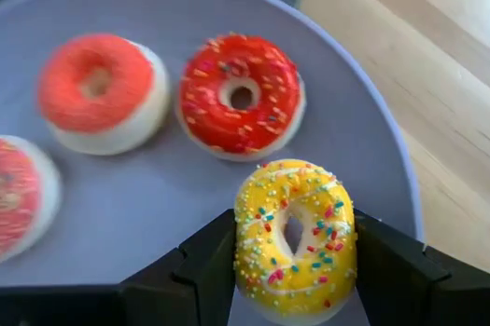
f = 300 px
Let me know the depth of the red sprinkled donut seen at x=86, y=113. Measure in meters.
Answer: 0.112 m
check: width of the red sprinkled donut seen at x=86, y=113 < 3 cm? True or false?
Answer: False
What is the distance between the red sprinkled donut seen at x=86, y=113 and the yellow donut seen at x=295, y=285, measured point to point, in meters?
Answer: 0.096 m
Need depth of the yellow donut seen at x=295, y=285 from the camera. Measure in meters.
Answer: 0.084 m
